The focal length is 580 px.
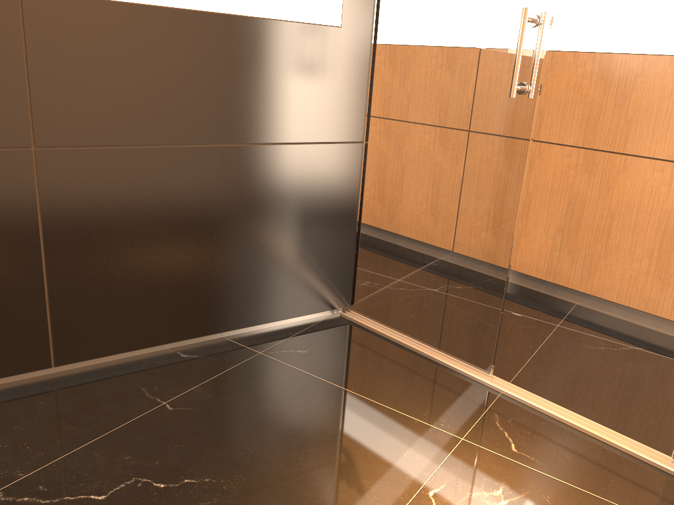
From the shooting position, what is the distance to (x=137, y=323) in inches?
98.1

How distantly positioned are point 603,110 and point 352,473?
243cm

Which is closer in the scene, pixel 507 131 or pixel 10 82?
pixel 10 82

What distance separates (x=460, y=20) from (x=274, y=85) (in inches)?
32.3

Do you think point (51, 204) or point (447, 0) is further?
point (447, 0)

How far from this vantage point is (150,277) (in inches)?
97.0

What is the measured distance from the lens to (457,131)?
8.15 feet

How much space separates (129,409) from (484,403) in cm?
141

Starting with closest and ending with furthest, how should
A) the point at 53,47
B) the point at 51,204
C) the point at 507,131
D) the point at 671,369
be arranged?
1. the point at 53,47
2. the point at 51,204
3. the point at 507,131
4. the point at 671,369

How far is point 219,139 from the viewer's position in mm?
2455

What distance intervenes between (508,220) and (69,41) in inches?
70.0

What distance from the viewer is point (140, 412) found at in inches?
86.1

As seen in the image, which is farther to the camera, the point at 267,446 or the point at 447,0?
the point at 447,0

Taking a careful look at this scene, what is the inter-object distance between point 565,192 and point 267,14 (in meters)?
2.02

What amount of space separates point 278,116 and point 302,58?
27 centimetres

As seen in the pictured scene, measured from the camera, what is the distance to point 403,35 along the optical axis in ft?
8.52

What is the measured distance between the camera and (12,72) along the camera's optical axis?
197 cm

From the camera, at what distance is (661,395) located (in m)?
2.58

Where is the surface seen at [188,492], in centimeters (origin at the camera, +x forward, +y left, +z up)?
(181, 46, -74)

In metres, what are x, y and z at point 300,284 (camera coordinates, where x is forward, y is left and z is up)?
(2.92, 0.18, -0.16)

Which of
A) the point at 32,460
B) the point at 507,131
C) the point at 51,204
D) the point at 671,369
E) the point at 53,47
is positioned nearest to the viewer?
the point at 32,460

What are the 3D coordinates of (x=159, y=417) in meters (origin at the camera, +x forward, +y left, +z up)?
(2.17, 0.66, -0.61)

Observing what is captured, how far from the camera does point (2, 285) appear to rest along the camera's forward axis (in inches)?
84.6
